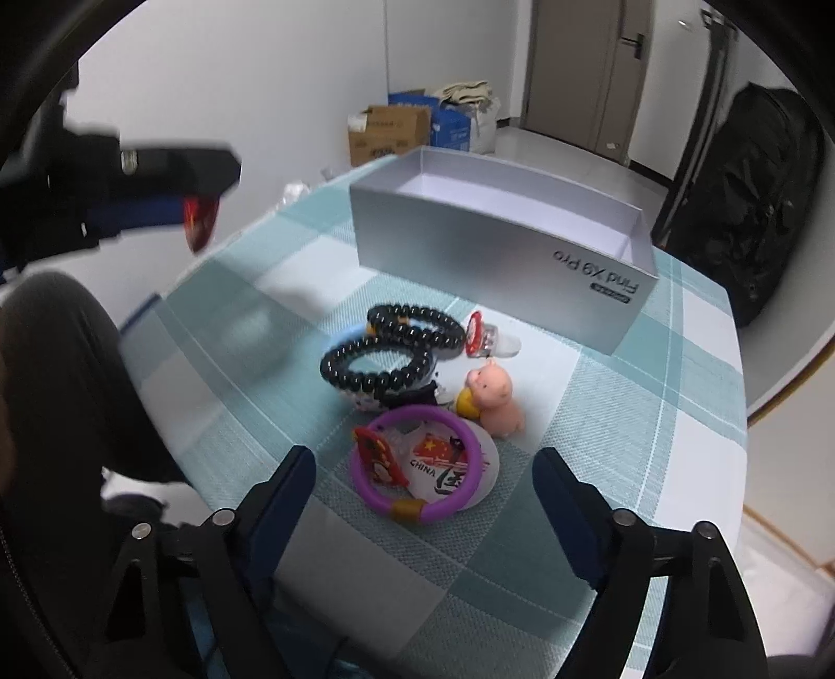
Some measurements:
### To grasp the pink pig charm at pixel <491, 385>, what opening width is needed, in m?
Somewhere near 0.02 m.

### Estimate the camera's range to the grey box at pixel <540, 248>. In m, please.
Looks like 0.15 m.

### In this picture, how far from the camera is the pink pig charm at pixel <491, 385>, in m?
The pink pig charm at pixel <491, 385> sits about 0.14 m away.

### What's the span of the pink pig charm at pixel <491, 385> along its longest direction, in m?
Maybe 0.03 m.

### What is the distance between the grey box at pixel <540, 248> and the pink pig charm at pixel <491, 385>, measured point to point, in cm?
Roughly 8 cm in a straight line.

